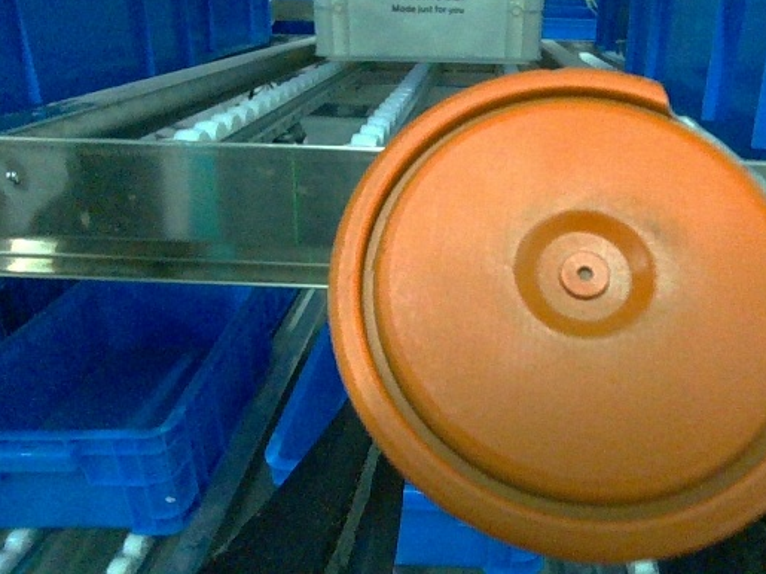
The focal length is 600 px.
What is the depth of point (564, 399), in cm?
6.4
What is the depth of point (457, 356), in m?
0.064
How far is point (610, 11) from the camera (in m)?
1.095
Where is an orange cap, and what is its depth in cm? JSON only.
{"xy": [594, 350], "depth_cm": 6.5}
